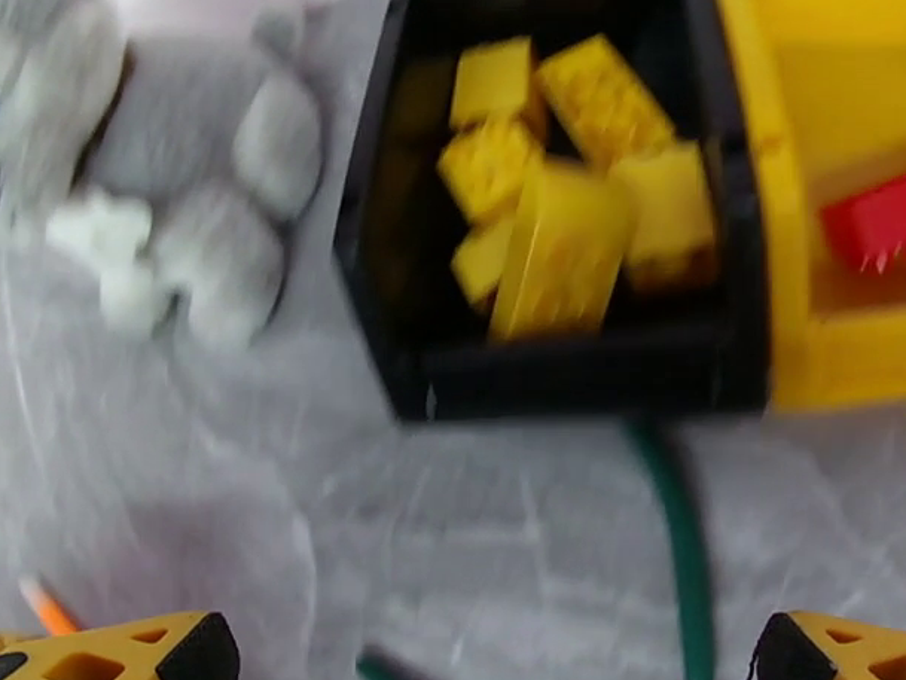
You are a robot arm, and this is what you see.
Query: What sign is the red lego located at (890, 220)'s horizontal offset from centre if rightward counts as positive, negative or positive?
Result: Positive.
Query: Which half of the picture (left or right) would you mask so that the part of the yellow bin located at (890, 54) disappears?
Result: Right.
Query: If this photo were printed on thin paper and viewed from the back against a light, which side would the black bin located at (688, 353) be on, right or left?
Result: Left.
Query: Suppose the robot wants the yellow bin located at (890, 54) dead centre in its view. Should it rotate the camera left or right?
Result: Right.
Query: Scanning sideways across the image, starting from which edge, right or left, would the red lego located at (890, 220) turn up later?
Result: Left.
